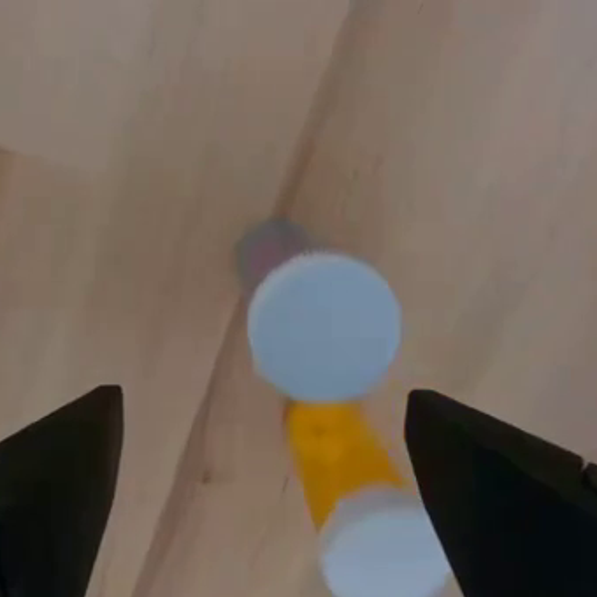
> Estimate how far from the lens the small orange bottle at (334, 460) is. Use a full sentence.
Along the camera's viewing axis, the small orange bottle at (334, 460) is 5.2 inches out.
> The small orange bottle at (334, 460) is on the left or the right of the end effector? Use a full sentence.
To grasp the small orange bottle at (334, 460), the jaws have to slide right.
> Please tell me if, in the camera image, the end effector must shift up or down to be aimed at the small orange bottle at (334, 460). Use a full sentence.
To be aimed dead at the small orange bottle at (334, 460), I should move in my camera view down.
